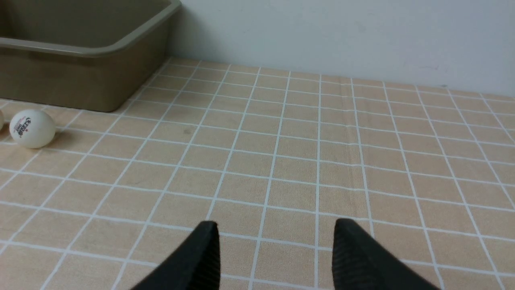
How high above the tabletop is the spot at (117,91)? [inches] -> It's 1.1 in up.
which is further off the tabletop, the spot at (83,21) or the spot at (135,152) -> The spot at (83,21) is higher.
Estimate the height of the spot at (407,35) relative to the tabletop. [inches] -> Its height is 2.9 in.
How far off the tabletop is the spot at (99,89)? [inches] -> It's 1.5 in up.
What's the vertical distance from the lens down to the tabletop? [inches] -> The camera is at 9.5 in.
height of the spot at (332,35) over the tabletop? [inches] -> Its height is 2.5 in.
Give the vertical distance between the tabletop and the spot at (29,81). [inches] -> It's 1.4 in up.
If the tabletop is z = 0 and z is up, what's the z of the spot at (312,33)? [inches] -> Its height is 2.5 in.
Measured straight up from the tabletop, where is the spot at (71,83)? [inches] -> Its height is 1.7 in.
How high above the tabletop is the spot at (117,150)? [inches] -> Its height is 0.0 in.
